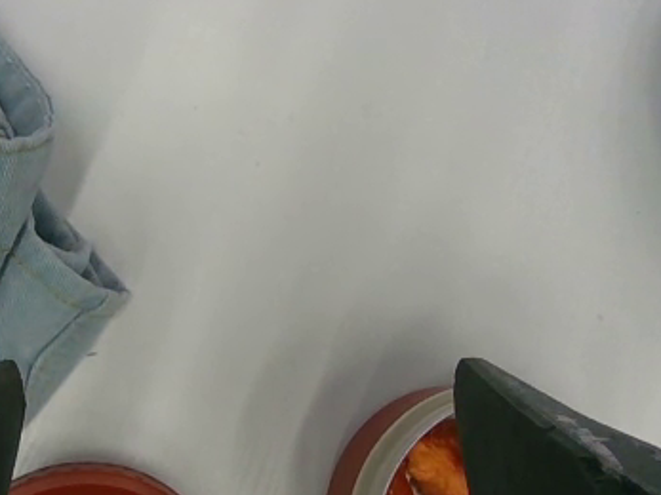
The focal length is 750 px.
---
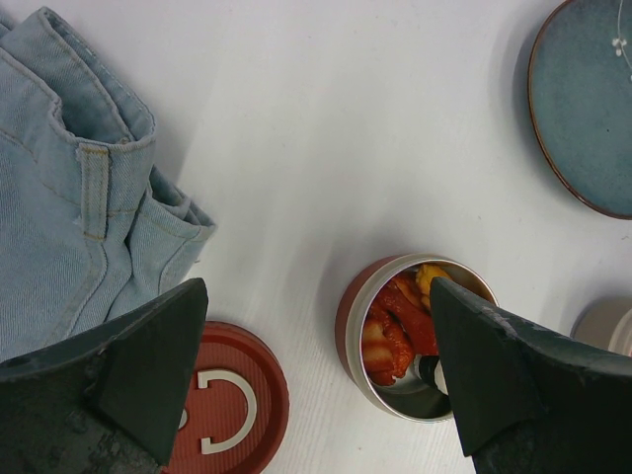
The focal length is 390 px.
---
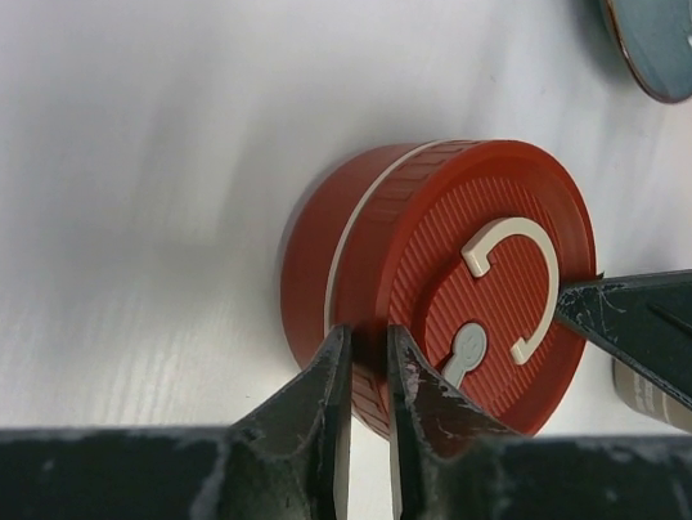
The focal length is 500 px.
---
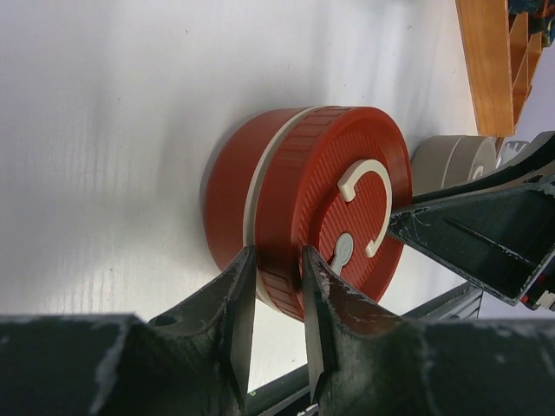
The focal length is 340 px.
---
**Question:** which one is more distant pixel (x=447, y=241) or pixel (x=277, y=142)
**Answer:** Pixel (x=447, y=241).

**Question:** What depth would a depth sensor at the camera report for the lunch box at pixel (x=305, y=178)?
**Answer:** About 13.4 centimeters.

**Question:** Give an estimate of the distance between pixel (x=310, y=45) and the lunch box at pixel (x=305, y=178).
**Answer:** About 12.5 centimeters.

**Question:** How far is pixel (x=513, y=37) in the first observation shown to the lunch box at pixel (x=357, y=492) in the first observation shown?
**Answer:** About 22.9 centimeters.

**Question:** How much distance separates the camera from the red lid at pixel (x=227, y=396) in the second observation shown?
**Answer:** About 25.9 centimeters.

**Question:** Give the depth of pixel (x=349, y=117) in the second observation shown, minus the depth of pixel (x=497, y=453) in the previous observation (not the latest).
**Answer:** 27.5 centimeters.

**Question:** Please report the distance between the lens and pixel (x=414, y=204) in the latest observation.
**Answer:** About 21.9 centimeters.

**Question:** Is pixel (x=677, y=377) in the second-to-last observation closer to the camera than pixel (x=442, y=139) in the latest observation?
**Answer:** Yes.

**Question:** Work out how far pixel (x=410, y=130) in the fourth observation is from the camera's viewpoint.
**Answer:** About 35.0 centimeters.

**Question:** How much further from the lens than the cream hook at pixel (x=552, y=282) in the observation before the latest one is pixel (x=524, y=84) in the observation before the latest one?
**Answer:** About 7.3 centimeters.

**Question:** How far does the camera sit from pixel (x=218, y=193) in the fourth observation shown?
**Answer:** About 16.3 centimeters.

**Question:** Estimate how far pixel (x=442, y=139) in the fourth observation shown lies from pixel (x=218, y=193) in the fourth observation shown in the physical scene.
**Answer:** About 28.6 centimeters.

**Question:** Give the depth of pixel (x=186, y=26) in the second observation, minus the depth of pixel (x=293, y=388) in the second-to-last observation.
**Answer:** 18.3 centimeters.

